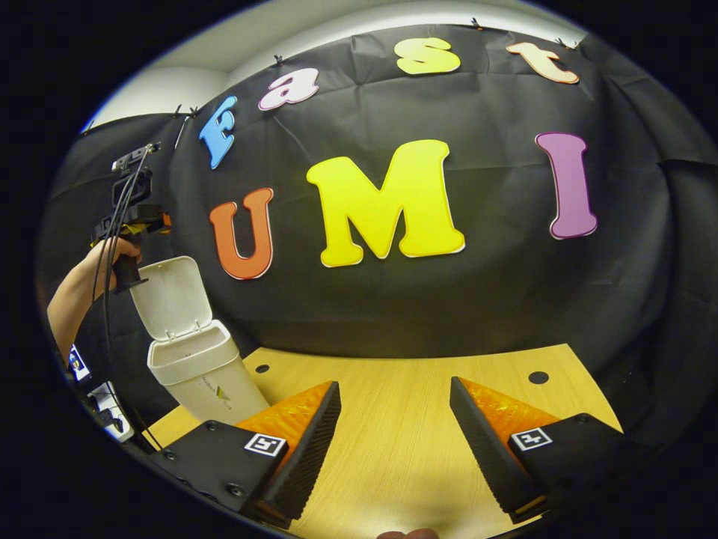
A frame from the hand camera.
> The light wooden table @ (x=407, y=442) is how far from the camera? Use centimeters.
It's roughly 34.6cm from the lens.
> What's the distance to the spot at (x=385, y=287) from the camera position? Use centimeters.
Roughly 58.2cm from the viewpoint.
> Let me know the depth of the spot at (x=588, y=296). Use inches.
15.9in from the camera.
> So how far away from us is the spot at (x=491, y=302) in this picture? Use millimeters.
Looks like 510mm.
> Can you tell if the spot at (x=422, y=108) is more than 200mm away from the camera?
Yes
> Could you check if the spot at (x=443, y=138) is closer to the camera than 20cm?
No
